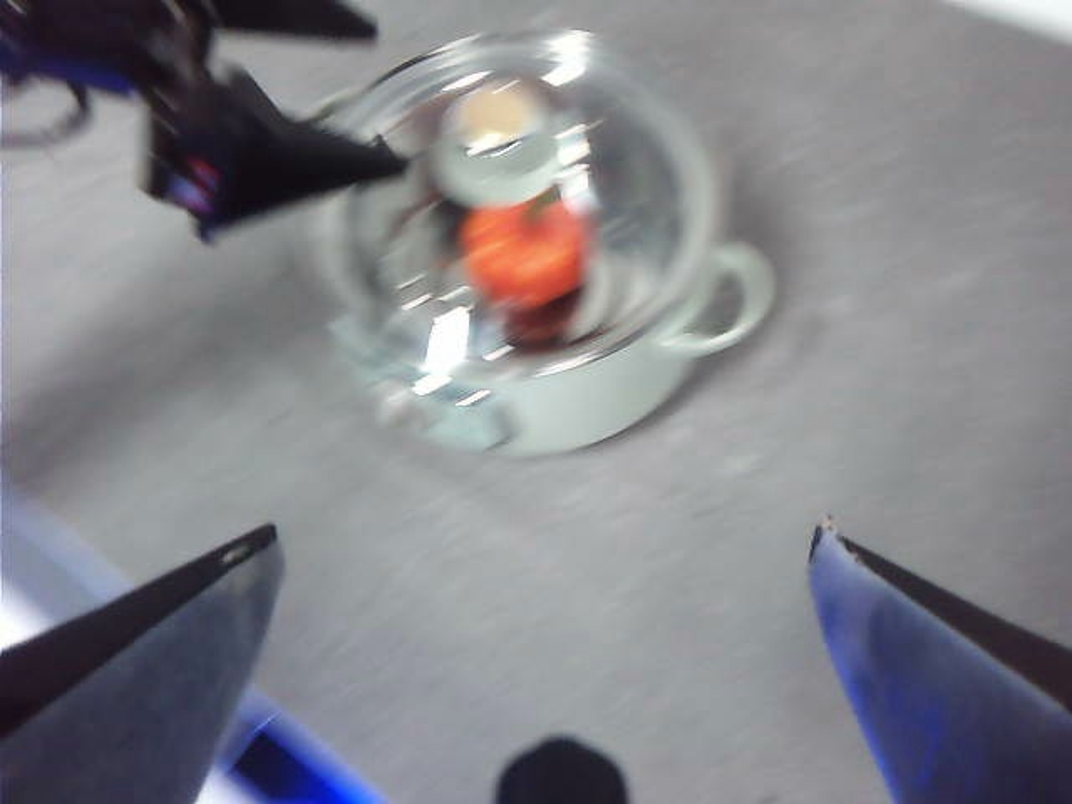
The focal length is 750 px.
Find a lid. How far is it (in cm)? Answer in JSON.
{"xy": [541, 233], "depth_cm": 45.2}
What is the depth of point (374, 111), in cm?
47.3
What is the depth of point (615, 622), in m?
0.463
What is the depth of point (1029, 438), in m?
0.494
